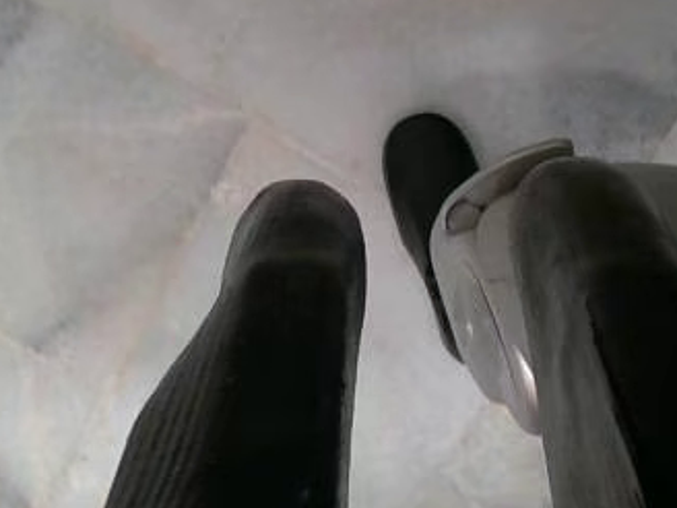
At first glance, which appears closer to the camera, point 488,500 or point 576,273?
point 576,273

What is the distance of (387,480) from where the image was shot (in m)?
0.674

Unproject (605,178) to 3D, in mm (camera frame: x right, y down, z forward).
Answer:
(30, -8, 92)

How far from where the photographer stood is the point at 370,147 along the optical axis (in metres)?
0.621

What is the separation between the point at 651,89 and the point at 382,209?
0.217 meters

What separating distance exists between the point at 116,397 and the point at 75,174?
0.176 metres

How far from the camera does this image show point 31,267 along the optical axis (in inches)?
25.98

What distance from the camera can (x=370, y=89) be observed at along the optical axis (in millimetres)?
614

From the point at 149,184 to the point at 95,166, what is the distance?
0.141 feet

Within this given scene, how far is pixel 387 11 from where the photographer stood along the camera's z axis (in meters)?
0.603

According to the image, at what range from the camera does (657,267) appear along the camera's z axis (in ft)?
0.249

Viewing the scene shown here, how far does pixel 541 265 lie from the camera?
8.8cm

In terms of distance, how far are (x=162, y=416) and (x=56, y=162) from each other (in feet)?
2.005

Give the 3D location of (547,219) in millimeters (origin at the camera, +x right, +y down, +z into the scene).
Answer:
(23, -4, 90)

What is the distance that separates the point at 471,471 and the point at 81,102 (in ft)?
1.347

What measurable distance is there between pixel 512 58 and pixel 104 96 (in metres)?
0.305

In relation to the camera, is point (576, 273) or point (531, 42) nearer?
point (576, 273)

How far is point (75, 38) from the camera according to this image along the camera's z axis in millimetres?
623

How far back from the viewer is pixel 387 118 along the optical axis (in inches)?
24.29

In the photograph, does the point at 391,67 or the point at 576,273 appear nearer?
the point at 576,273

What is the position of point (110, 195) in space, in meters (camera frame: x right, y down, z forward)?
(-0.171, -0.045, 0.643)
